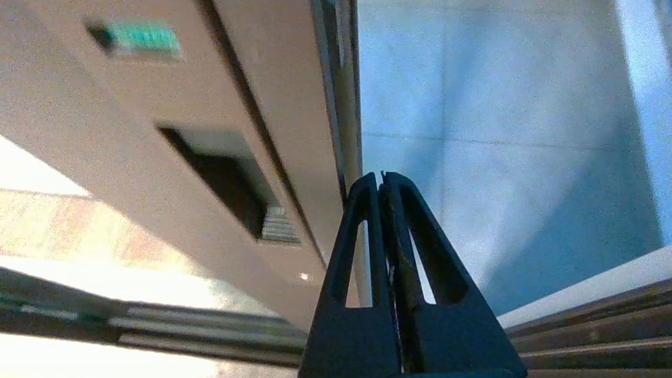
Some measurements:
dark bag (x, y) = Not in view
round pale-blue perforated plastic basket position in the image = Round pale-blue perforated plastic basket not visible
